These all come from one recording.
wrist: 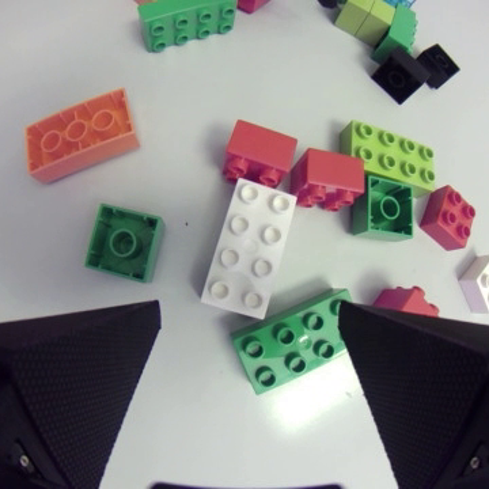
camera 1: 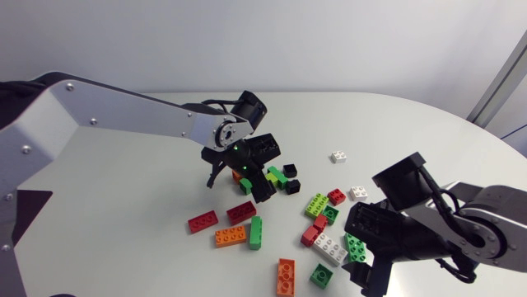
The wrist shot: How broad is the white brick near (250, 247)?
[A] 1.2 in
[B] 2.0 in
[A]

